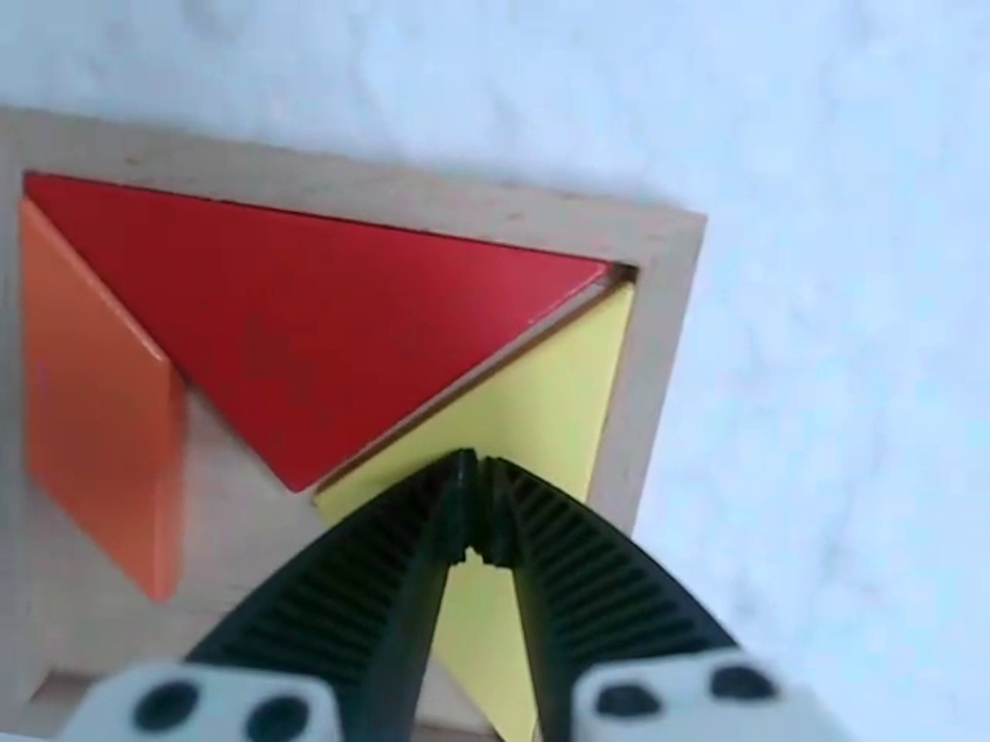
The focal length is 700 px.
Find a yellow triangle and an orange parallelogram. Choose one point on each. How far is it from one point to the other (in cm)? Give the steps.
Yellow triangle: at (542, 402), depth: about 11.7 cm
Orange parallelogram: at (93, 402), depth: about 11.7 cm
Gap in the image plane: about 7.5 cm
Depth gap = 11.7 - 11.7 = 0.0 cm
Straight-line distance = sqrt(gap in the image plane^2 + depth gap^2) = sqrt(7.5^2 + 0.0^2) = 7.5 cm
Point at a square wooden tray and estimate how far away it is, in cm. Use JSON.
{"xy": [665, 308], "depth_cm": 11.3}
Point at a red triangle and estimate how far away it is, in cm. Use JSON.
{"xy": [310, 325], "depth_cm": 11.3}
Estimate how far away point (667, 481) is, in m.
0.13
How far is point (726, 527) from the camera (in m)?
0.13
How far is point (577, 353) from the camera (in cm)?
11.4
